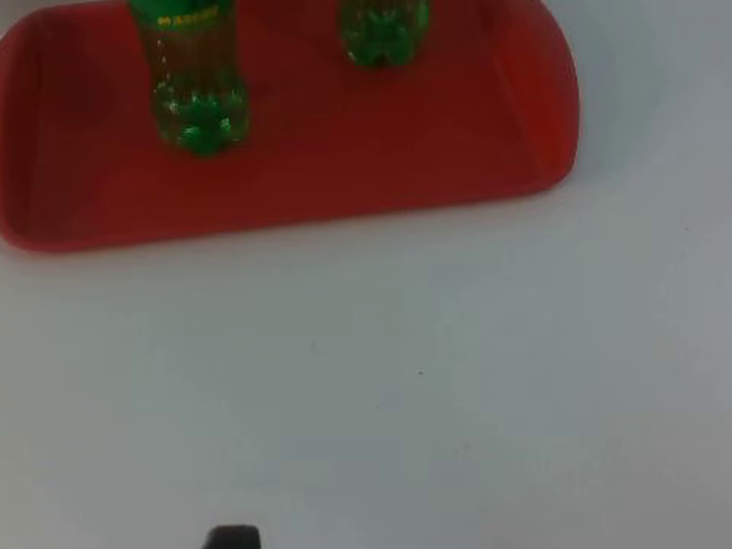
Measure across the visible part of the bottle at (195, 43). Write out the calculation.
Actual span ≈ 5.4 cm
Edge pixels: (144, 50), (235, 38)
Apparent span = √((235 − 144)² + (50 − 38)²) = 92 px
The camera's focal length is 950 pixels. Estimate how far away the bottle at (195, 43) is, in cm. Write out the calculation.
Distance = focal length × actual span / apparent span = 950 × 5.4 / 92 = 55.8 cm
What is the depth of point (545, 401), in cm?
47.9
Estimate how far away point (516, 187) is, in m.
0.568
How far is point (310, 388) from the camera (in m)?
0.494
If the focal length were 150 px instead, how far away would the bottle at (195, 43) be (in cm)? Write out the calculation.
Distance = focal length × actual span / apparent span = 150 × 5.4 / 92 = 8.8 cm
